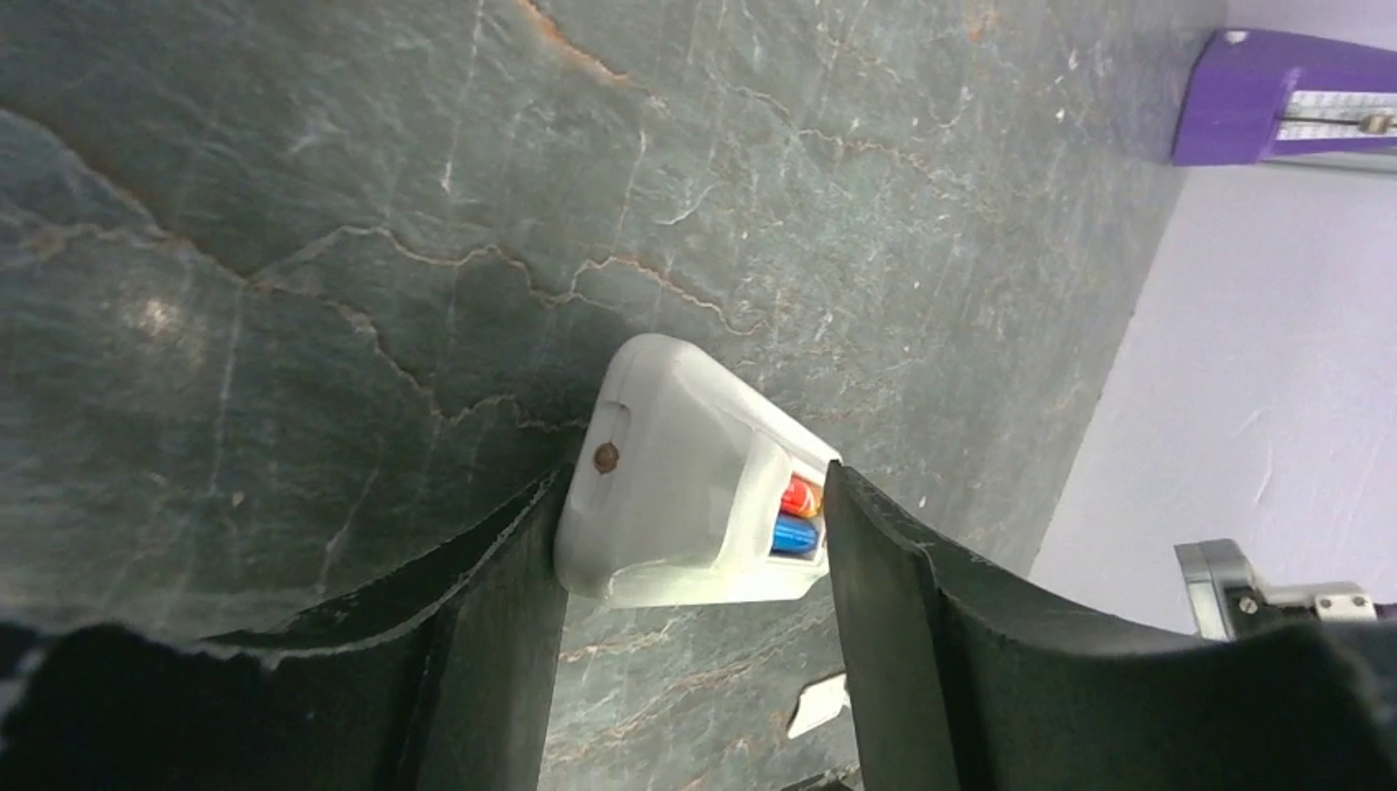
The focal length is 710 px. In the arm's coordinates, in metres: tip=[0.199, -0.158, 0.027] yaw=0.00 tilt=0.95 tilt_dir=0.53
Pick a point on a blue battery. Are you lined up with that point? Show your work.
Blue battery: pixel (798, 536)
Going straight down, the gripper lands at: (699, 489)
Error right in the image ~ 0.023 m
Error up in the image ~ -0.020 m
Image right, in the arm's axes = (cos(yaw), sin(yaw)) = (cos(0.00), sin(0.00)) = (1.000, 0.000)
Image up, in the arm's axes = (-sin(yaw), cos(yaw)) = (0.000, 1.000)
Move = error right * image right + error up * image up = 0.023 * (1.000, 0.000) + (-0.020) * (0.000, 1.000) = (0.023, -0.020) m
Target = tip + move = (0.199, -0.158) + (0.023, -0.020) = (0.222, -0.178) m
Length of the move = sqrt(0.023**2 + (-0.020)**2) = 0.030 m
Lined up (within 0.02 m)? 0.030 >= 0.02, so no
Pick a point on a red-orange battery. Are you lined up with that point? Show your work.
Red-orange battery: pixel (803, 493)
Going straight down, the gripper lands at: (699, 489)
Error right in the image ~ 0.025 m
Error up in the image ~ -0.010 m
Image right, in the arm's axes = (cos(yaw), sin(yaw)) = (cos(0.00), sin(0.00)) = (1.000, 0.000)
Image up, in the arm's axes = (-sin(yaw), cos(yaw)) = (0.000, 1.000)
Move = error right * image right + error up * image up = 0.025 * (1.000, 0.000) + (-0.010) * (0.000, 1.000) = (0.025, -0.010) m
Target = tip + move = (0.199, -0.158) + (0.025, -0.010) = (0.224, -0.168) m
Length of the move = sqrt(0.025**2 + (-0.010)**2) = 0.027 m
Lined up (within 0.02 m)? 0.027 >= 0.02, so no
